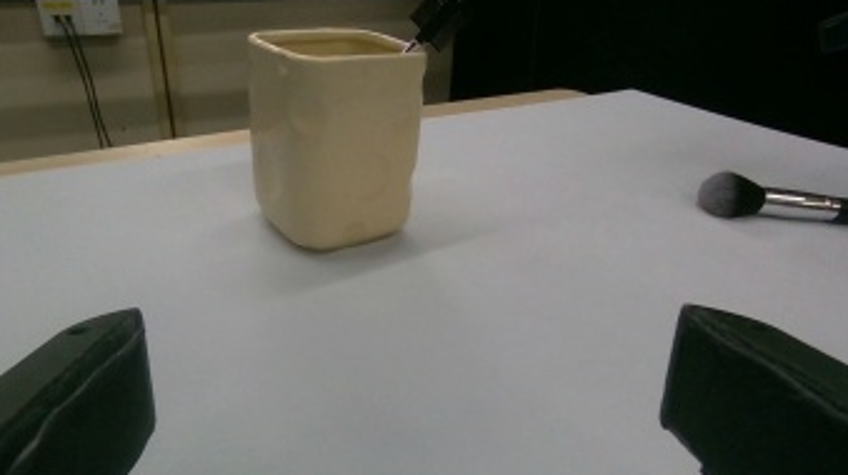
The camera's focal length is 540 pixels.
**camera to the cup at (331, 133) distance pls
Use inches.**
10.8 inches

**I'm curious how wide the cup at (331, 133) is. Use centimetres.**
9.6 centimetres

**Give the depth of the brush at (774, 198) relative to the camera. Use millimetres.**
381 millimetres

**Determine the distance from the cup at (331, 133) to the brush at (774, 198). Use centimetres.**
32.6 centimetres

